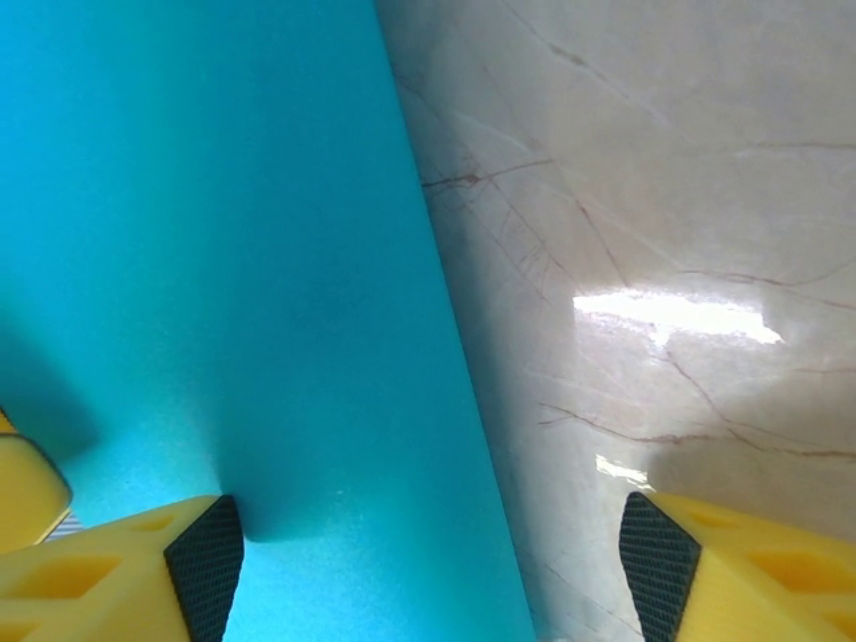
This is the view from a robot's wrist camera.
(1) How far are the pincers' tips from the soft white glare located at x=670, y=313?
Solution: Right now, the soft white glare located at x=670, y=313 is 5.3 cm from the gripper tips.
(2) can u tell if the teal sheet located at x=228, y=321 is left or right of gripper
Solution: To line up with the teal sheet, the gripper must shift left.
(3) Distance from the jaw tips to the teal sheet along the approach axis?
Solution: The remaining forward travel before the fingers are even with the teal sheet is 0.5 cm.
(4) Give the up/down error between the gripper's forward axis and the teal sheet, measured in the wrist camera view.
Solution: To line the gripper up with the teal sheet in its own frame, it must move 3.7 cm up.
